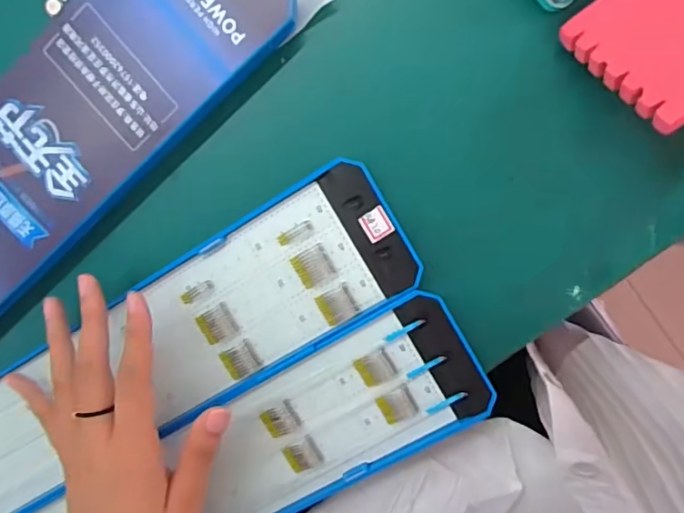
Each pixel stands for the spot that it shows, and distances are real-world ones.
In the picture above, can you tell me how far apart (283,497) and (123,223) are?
204 millimetres

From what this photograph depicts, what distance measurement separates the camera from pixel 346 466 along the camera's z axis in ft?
1.107

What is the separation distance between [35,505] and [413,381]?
0.914 ft

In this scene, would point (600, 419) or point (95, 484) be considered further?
point (600, 419)

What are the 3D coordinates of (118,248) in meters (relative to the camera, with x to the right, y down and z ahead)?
(-0.144, -0.004, 0.342)

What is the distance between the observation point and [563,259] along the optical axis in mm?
324

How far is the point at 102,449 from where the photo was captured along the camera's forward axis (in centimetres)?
28.5

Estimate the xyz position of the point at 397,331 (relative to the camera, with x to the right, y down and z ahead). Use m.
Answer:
(0.033, 0.046, 0.322)

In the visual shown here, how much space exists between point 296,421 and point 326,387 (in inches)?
1.17

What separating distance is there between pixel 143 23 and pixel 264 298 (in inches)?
6.50

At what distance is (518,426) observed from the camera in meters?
0.364

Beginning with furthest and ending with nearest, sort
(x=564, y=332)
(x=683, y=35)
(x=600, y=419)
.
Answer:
(x=564, y=332) → (x=600, y=419) → (x=683, y=35)

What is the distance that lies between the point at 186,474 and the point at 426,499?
0.166 m

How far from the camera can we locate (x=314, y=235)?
1.049 ft

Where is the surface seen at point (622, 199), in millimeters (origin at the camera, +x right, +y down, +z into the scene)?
(160, -31, 316)

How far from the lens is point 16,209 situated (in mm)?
311

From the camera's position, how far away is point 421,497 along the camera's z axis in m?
0.361

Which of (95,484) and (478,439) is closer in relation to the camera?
(95,484)

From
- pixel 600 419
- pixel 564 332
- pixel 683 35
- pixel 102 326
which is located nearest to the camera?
pixel 683 35

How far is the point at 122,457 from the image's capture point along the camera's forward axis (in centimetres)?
28.5

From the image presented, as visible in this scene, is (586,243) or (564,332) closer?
(586,243)

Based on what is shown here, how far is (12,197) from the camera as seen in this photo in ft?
1.017

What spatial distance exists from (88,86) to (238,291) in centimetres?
14.1
